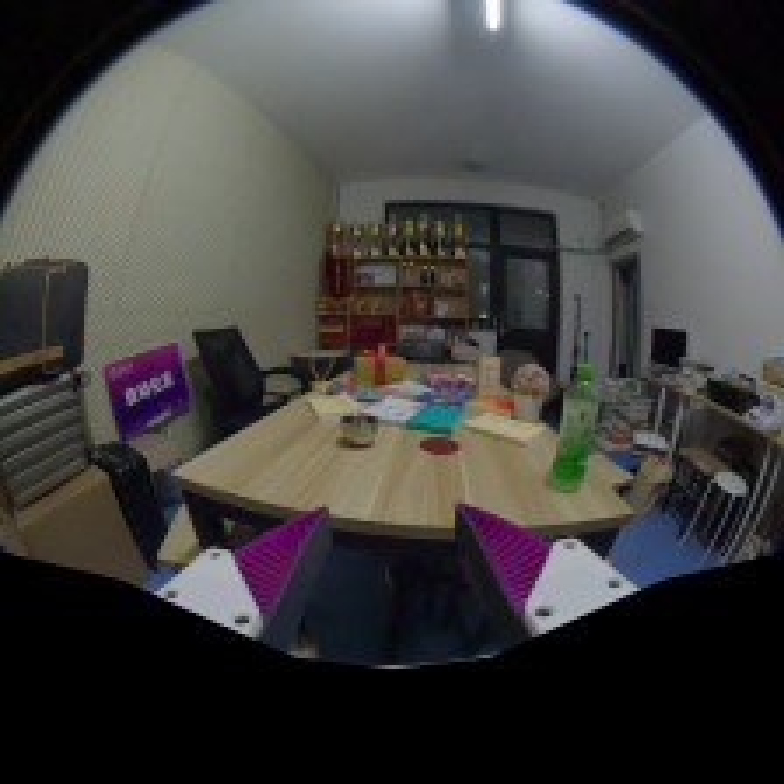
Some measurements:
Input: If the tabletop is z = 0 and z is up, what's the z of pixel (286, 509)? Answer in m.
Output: 0.000
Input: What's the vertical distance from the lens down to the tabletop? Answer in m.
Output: 0.278
